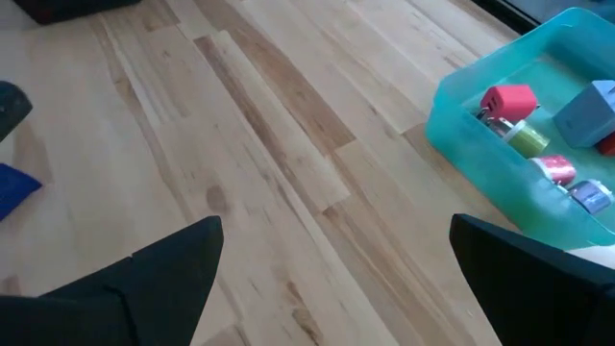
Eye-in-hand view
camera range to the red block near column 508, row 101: 0.323 meters
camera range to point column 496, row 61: 0.337 meters
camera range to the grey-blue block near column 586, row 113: 0.320 meters
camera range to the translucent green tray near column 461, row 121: 0.279 meters
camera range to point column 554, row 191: 0.239 meters
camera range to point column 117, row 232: 0.259 meters
